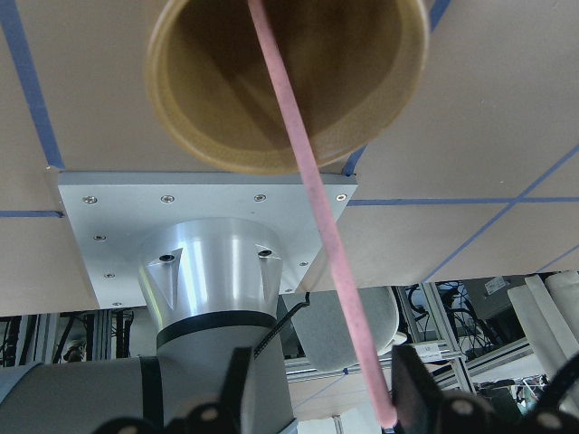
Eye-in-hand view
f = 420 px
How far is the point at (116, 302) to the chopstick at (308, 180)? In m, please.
0.452

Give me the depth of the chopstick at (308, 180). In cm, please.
14.2

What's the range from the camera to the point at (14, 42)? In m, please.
0.225

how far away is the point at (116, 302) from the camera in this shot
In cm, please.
51.6

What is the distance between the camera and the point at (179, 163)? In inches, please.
13.2

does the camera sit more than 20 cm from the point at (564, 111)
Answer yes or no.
yes

